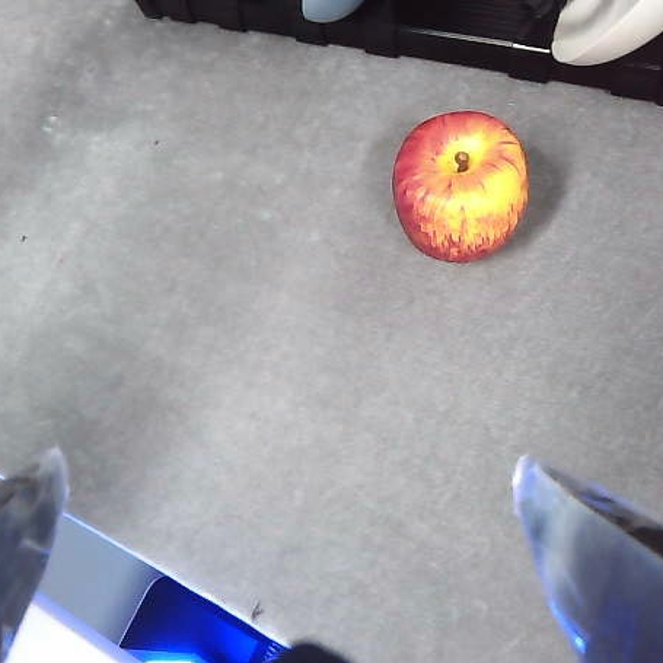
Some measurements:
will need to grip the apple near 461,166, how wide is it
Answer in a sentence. The real width of the apple near 461,166 is roughly 6.6cm.
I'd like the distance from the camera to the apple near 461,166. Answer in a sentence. The estimated depth of the apple near 461,166 from the camera is 33.6cm.
